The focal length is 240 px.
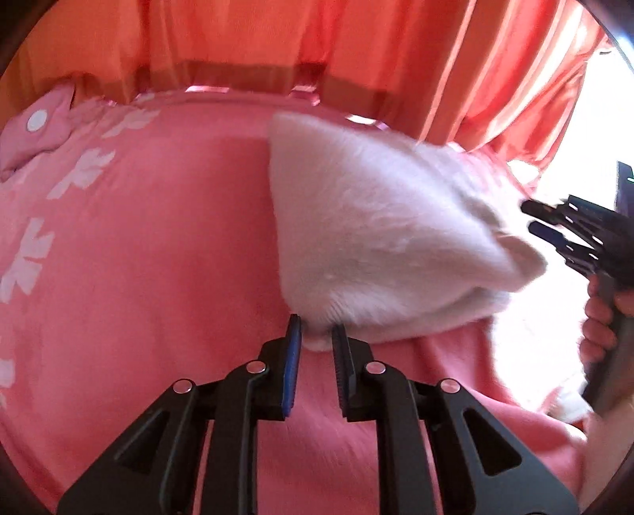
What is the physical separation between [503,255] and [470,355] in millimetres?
93

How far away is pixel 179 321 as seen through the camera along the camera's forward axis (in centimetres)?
14.6

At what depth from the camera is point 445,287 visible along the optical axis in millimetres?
143

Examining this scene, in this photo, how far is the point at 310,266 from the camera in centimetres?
13.3

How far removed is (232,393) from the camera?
0.209 feet

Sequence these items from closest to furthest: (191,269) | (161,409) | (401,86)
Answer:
(161,409) < (191,269) < (401,86)

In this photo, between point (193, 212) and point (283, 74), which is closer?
point (193, 212)

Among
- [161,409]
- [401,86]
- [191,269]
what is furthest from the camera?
[401,86]

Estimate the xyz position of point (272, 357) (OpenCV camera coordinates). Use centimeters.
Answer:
(-1.6, 3.7, 8.7)

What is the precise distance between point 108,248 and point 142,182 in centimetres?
9.6

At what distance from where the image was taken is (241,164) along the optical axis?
0.27m

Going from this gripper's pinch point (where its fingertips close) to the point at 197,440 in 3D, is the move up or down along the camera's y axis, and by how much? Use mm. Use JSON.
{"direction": "down", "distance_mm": 22}

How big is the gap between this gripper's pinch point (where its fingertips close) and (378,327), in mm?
41

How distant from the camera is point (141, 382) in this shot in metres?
0.11

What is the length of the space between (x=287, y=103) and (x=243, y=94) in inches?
3.53

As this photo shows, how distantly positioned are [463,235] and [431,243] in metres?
0.03

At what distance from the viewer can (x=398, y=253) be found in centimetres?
13.4

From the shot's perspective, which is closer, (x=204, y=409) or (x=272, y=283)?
(x=204, y=409)

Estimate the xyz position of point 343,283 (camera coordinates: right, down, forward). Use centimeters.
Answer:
(1.5, 1.3, 12.9)

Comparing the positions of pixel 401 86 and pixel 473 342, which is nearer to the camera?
pixel 473 342

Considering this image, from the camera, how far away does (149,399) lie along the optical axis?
106mm

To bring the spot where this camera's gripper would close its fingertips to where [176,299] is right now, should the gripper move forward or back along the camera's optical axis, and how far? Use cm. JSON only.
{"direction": "forward", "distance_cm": 2.5}

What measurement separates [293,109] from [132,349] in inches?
17.42

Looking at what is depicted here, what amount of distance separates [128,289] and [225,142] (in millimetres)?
233

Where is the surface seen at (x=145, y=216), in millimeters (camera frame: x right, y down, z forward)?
(-165, -42, 192)

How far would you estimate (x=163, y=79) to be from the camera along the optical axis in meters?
0.30

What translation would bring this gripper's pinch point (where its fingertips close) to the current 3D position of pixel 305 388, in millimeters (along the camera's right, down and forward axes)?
(-6, 46, 8)
